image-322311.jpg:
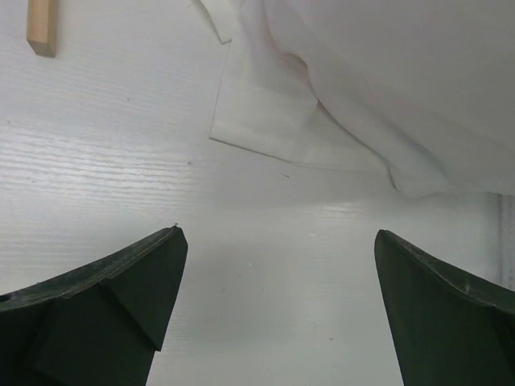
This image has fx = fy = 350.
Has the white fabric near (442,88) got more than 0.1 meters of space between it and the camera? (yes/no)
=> yes
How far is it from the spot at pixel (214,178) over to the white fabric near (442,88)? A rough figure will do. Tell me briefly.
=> I get 0.20 meters.
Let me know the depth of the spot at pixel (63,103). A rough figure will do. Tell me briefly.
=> It's 0.28 meters away.
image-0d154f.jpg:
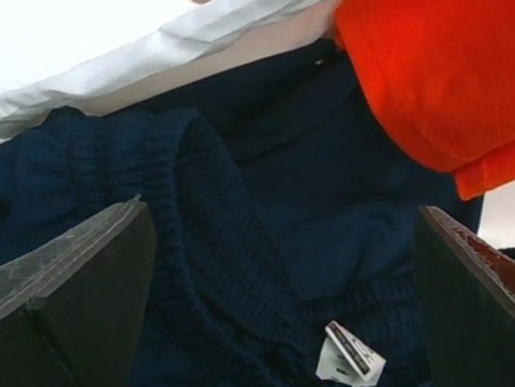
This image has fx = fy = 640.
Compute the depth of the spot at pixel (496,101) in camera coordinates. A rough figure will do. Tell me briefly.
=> It's 0.26 meters away.
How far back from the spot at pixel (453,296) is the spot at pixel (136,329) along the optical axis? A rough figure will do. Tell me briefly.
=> About 0.04 meters.
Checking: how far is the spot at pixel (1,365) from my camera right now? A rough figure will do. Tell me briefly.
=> Estimated at 0.08 meters.
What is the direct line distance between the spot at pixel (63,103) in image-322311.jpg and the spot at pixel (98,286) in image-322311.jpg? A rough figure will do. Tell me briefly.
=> The distance is about 0.24 meters.
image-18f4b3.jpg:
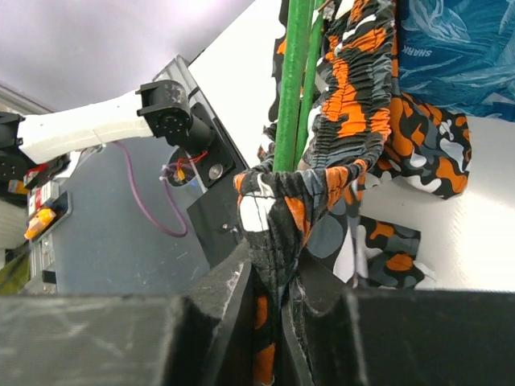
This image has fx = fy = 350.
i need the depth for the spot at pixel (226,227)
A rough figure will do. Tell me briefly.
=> I'd estimate 0.58 meters.
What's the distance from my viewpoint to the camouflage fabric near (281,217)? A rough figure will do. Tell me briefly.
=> Estimated at 0.09 meters.
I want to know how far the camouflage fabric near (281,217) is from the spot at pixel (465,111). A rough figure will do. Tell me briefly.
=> Around 0.44 meters.
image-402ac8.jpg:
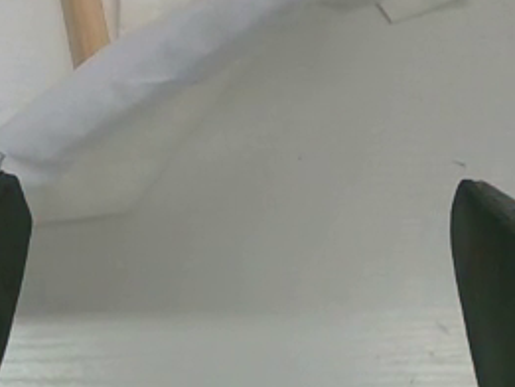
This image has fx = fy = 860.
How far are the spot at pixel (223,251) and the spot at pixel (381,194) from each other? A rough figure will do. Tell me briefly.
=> Approximately 0.09 meters.
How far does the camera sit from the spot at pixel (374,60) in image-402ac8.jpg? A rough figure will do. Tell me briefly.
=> About 0.45 meters from the camera.
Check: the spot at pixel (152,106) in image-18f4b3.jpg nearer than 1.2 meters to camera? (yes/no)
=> yes
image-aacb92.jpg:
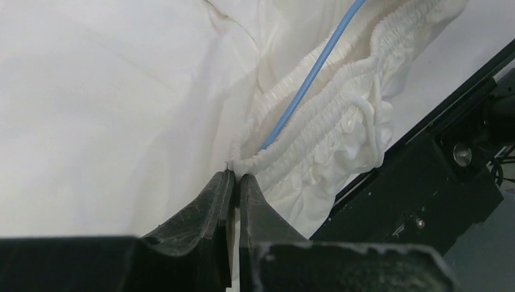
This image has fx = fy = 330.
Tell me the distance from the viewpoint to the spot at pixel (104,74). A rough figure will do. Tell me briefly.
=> 0.29 meters from the camera.
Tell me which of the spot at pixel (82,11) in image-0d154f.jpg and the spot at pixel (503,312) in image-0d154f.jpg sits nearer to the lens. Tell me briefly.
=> I'd say the spot at pixel (503,312) in image-0d154f.jpg.
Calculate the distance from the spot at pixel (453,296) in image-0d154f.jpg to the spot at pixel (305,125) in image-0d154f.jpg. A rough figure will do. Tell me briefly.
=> About 0.22 meters.
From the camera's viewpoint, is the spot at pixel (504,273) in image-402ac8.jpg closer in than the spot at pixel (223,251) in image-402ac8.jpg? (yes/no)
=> yes
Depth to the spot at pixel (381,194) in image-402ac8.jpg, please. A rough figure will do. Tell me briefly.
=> It's about 0.42 meters away.
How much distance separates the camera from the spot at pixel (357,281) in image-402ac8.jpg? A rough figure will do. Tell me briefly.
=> About 0.40 meters.
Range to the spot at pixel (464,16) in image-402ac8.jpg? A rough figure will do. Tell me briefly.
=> 0.48 meters.
